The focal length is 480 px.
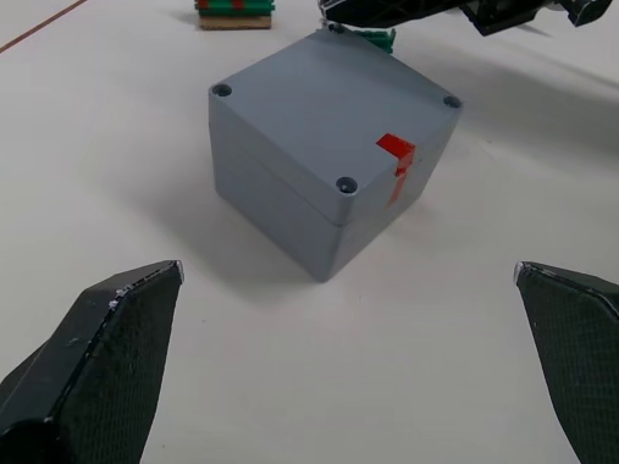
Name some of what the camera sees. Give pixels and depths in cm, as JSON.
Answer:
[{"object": "box", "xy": [330, 172], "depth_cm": 16.6}, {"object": "small green screw holder", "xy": [233, 5], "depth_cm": 28.9}]

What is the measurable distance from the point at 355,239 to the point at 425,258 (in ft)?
0.136

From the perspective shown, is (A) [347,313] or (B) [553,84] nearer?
(A) [347,313]

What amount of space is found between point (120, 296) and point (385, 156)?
121 mm

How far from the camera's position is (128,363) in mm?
72

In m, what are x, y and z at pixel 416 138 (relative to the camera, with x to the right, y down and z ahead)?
(0.040, -0.035, 0.182)

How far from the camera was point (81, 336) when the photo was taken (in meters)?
0.065

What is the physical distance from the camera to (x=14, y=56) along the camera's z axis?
0.887ft

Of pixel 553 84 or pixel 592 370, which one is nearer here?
pixel 592 370

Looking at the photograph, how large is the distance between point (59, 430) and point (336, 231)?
0.129m

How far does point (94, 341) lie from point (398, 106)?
15.6 cm

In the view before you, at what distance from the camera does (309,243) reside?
0.634ft

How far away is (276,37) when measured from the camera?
305mm

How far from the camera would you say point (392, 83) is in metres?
0.198

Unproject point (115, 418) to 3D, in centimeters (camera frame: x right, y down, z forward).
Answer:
(-2.7, 2.6, 6.7)

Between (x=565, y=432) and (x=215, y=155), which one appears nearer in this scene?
(x=565, y=432)

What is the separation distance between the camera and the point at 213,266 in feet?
0.684

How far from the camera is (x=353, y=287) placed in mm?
208
